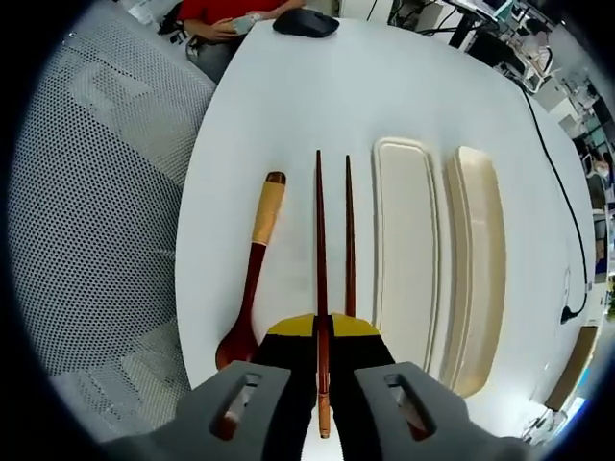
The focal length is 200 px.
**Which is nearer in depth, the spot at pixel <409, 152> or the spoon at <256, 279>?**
The spoon at <256, 279>

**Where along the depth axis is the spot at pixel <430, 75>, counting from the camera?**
~18.8 centimetres

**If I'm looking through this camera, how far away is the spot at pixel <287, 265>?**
~14.3 centimetres

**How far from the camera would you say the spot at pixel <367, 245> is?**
~14.6 centimetres

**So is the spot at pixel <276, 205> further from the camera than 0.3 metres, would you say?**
No

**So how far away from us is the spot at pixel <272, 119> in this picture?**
~16.6 centimetres

